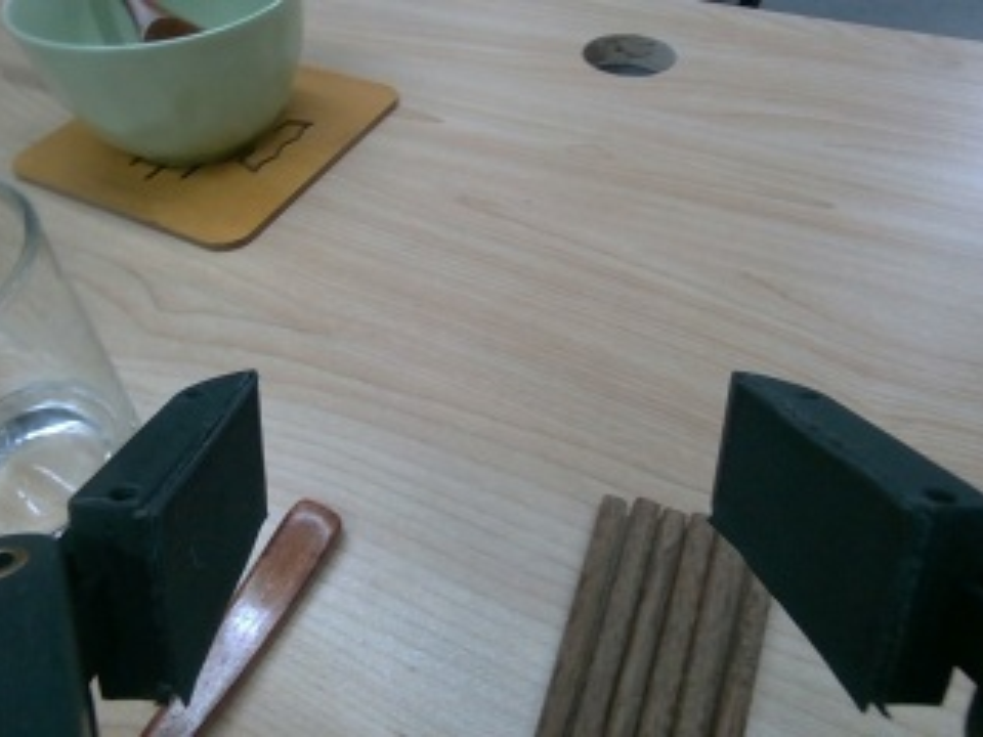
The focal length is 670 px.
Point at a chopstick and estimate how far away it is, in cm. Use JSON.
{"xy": [661, 643], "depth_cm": 16.0}
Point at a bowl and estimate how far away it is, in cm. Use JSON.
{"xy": [176, 99], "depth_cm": 25.6}
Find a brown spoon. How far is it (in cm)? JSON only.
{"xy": [308, 529], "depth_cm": 18.1}
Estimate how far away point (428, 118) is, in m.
0.327
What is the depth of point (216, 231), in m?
0.271
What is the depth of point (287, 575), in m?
0.173
